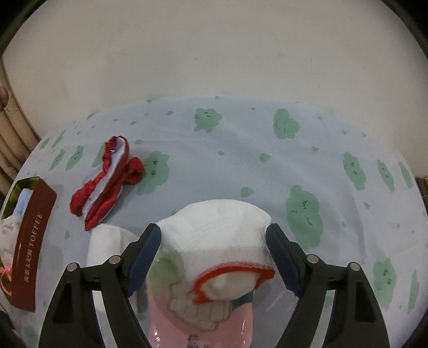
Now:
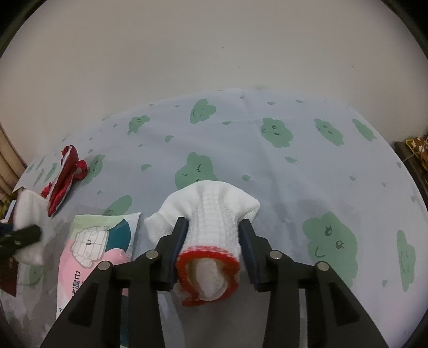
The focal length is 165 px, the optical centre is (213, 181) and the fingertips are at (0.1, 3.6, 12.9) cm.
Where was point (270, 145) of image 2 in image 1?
[352, 186]
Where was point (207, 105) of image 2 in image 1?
[289, 118]
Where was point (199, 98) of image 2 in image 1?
[278, 106]
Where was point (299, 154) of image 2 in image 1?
[371, 199]
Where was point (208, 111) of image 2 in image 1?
[291, 127]
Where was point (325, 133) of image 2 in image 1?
[384, 177]
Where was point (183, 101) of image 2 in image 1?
[258, 104]
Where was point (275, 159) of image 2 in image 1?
[358, 204]
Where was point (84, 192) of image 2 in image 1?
[146, 207]
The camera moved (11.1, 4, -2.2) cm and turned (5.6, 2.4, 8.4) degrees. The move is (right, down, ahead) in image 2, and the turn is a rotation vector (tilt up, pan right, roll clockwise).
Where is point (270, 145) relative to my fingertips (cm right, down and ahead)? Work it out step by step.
Match in image 1: (352, 186)
Lens distortion: too large to triangulate
Estimated depth ~ 19.1 cm
Right of the camera ~ 7.0 cm
Down from the camera ~ -4.5 cm
Offset = (right, down, depth) - fingertips = (7.0, -4.5, 19.1) - (0.1, 3.6, 12.9) = (6.9, -8.1, 6.2) cm
If I closed now, would that point be between the fingertips? no
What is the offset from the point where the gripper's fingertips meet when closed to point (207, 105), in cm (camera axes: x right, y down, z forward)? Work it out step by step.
Match in image 1: (289, 118)
Lens distortion: too large to triangulate
Estimated depth ~ 27.7 cm
Right of the camera ~ -1.0 cm
Down from the camera ~ -14.0 cm
Offset = (right, down, depth) - fingertips = (-1.0, -14.0, 27.7) - (0.1, 3.6, 12.9) = (-1.1, -17.6, 14.8) cm
If I closed now, would that point be between the fingertips? no
